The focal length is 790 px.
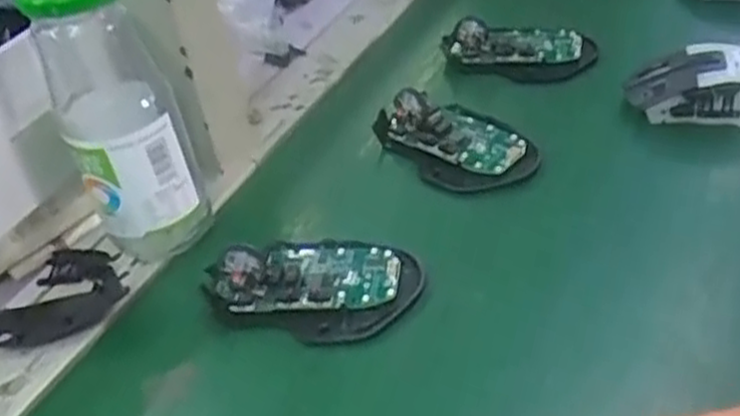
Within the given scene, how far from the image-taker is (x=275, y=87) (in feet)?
1.958

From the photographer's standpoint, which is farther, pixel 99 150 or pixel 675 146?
pixel 675 146

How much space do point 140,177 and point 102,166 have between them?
20mm

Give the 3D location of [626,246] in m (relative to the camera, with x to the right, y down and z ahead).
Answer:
(0.191, 0.028, 0.574)

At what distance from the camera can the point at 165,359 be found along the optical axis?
1.531ft

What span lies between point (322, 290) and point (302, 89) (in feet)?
0.714

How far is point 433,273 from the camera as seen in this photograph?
0.432 m

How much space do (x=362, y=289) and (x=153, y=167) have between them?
0.419ft

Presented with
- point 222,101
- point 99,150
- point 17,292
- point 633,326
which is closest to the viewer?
point 99,150

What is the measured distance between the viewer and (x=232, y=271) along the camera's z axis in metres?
0.423

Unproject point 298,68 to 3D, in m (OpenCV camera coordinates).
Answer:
(-0.056, -0.110, 0.620)

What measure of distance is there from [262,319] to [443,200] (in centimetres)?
14.0

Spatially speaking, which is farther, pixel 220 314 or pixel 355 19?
pixel 355 19

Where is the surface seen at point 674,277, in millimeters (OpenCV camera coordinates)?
(237, 54, 599)

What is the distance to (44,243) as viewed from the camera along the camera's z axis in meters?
0.479

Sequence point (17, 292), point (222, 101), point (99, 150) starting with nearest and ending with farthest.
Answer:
1. point (99, 150)
2. point (17, 292)
3. point (222, 101)

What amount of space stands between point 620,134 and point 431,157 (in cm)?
13.0

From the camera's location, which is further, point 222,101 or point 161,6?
point 222,101

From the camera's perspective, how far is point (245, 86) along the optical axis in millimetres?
566

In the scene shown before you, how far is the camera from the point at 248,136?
1.774 feet

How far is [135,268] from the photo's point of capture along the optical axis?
467mm

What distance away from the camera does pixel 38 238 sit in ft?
1.568

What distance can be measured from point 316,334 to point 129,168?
13.1 centimetres
